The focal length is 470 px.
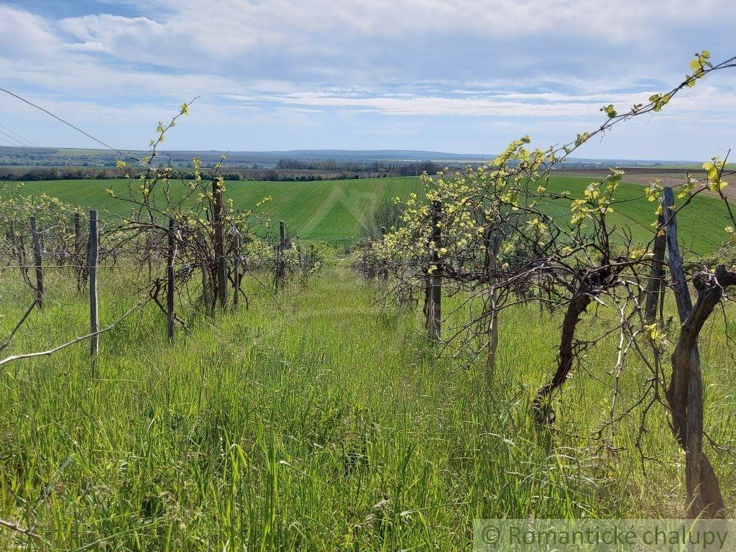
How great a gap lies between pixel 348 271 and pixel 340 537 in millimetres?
14598

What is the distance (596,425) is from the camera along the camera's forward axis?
306 centimetres

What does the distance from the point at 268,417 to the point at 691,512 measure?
250 centimetres

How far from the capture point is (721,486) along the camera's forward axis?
256 cm

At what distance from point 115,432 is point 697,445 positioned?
10.6ft

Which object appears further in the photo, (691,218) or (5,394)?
(691,218)

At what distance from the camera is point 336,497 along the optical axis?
246 cm

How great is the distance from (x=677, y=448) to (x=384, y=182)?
62333mm

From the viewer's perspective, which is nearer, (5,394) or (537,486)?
(537,486)

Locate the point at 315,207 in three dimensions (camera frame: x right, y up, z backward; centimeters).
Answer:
(-601, 781, -5391)

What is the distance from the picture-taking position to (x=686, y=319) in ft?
7.26

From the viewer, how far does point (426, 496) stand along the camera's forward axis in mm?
2445

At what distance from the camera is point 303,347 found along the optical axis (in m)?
5.01

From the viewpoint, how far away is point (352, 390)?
388cm

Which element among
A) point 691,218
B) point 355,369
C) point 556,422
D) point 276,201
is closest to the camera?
point 556,422

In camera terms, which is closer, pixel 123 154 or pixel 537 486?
pixel 537 486

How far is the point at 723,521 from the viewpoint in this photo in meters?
2.16

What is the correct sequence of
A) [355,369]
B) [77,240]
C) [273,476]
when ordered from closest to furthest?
[273,476] < [355,369] < [77,240]

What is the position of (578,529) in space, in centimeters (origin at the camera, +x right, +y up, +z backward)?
(96, -115, -215)

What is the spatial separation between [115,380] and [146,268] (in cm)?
719

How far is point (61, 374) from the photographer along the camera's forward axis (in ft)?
12.9

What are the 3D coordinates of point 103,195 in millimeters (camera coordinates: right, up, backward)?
(-26462, 8029, -47438)

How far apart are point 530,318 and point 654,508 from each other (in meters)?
5.22
